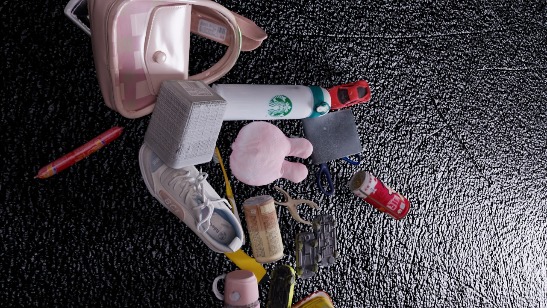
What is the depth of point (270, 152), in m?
0.710
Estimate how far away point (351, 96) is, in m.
0.799
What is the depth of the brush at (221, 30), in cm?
69.2
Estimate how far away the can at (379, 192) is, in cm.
83.4
